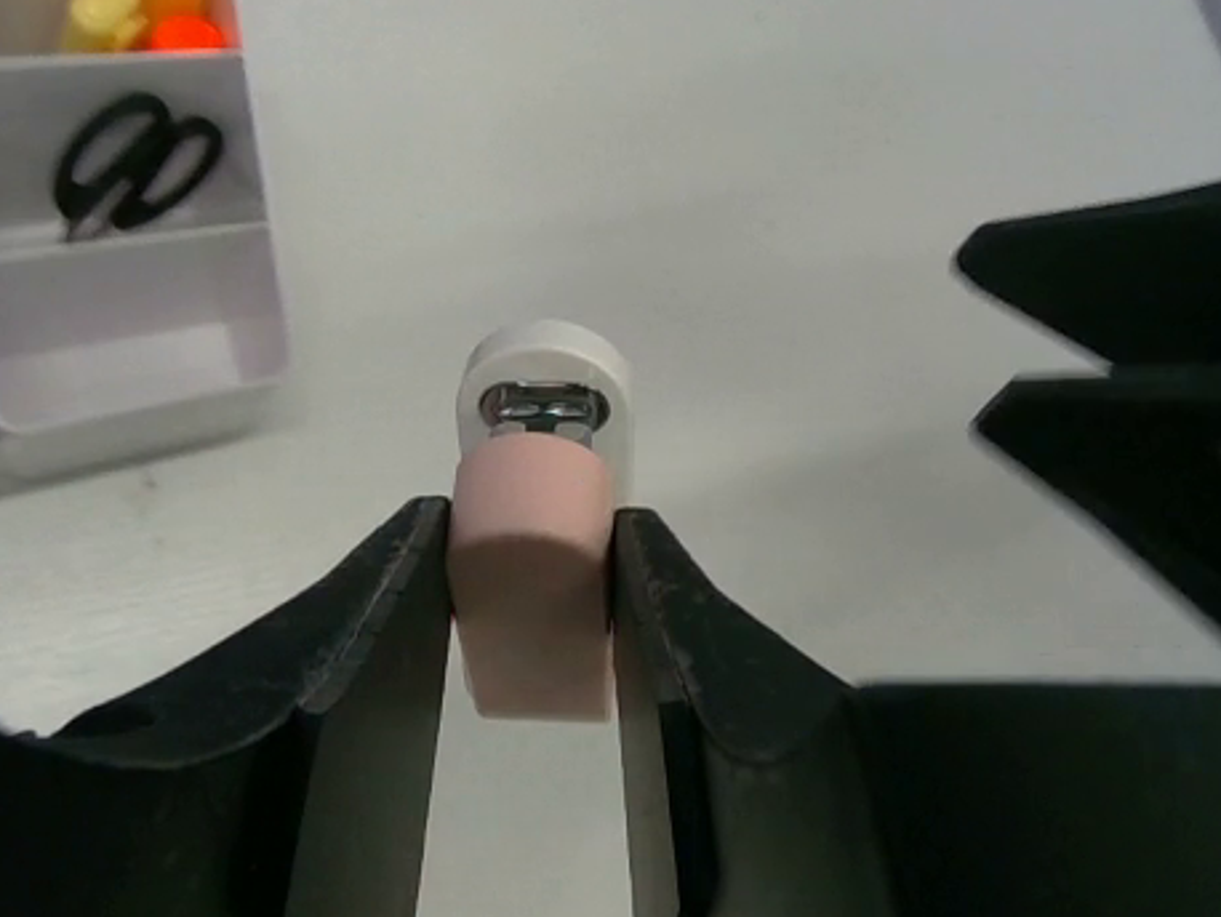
If the image were mistakenly rotated a full 360 degrees, which side of centre would the scissors land on, right or left? Format: JSON
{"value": "left"}
Which way should I slide the picture under the crop box to centre the scissors, right or left? Format: JSON
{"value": "right"}
